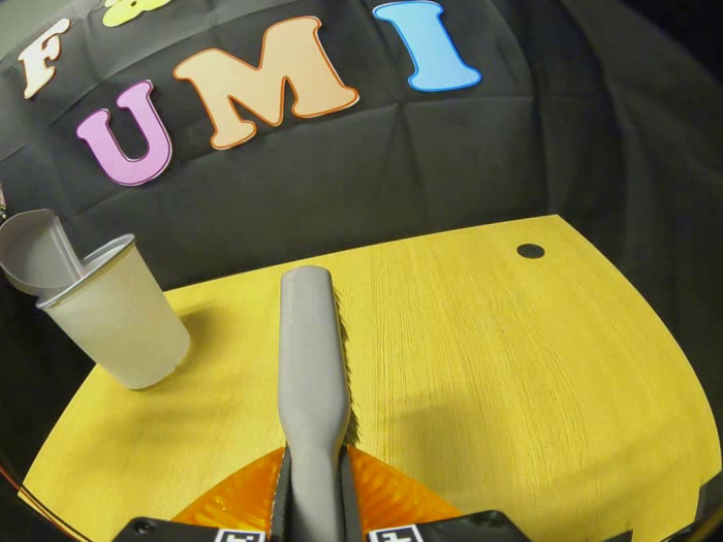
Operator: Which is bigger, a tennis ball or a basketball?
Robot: A basketball is bigger than a tennis ball.
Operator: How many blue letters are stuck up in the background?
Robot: There is one blue letter.
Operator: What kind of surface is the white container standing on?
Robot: a yellow wood-grain tabletop
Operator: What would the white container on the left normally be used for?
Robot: holding things
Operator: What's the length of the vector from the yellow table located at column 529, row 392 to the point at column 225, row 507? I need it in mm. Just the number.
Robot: 399
